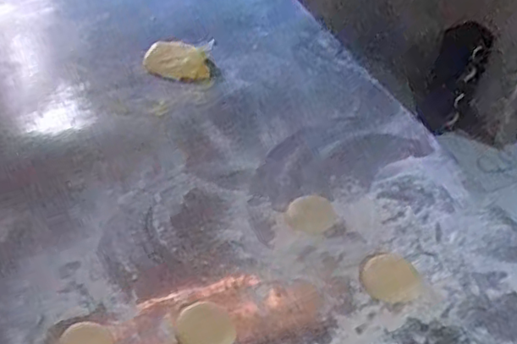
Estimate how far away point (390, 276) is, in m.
0.62
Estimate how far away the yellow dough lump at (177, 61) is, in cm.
88.4
